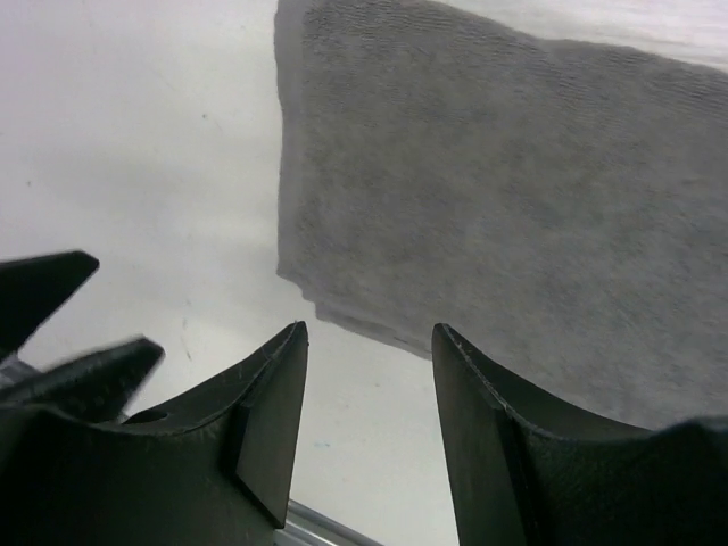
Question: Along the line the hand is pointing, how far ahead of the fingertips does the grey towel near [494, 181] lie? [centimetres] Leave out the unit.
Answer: 11.5

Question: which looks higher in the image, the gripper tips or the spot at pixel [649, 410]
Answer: the gripper tips

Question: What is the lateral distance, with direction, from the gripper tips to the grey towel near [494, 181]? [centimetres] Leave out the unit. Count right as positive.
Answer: +6.7

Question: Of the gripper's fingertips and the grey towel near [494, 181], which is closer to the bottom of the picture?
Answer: the gripper's fingertips

